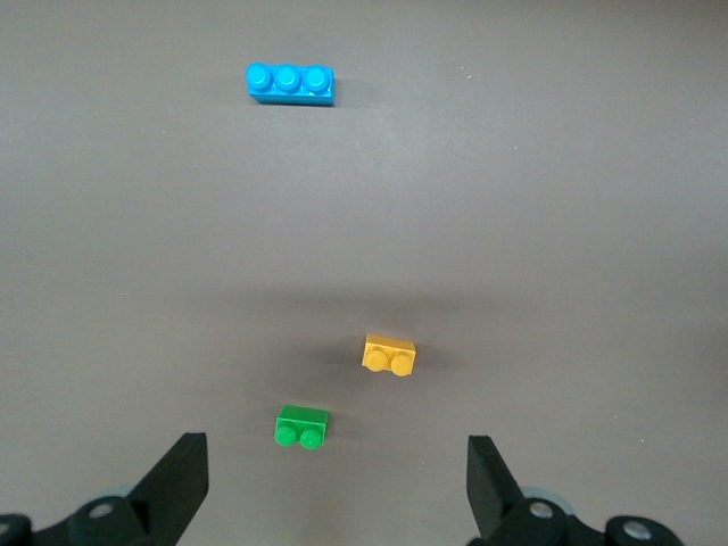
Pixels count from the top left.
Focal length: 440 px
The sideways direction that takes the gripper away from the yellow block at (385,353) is left.
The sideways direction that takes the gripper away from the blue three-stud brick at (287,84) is right.
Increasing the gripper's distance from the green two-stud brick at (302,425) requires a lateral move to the right.
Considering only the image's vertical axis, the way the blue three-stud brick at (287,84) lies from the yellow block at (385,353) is up.
